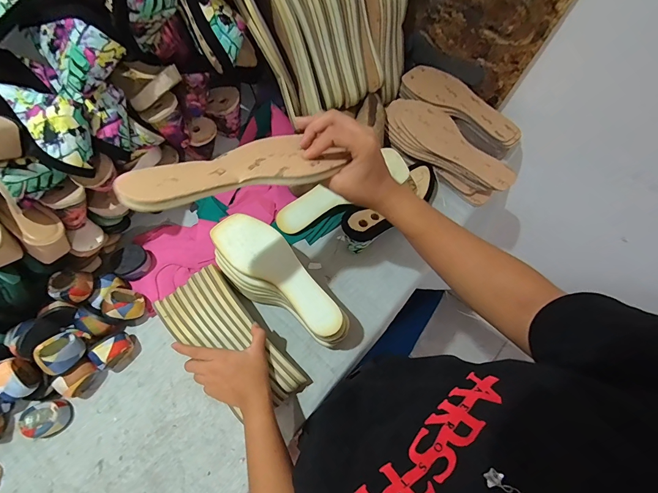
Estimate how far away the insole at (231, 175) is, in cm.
34.1
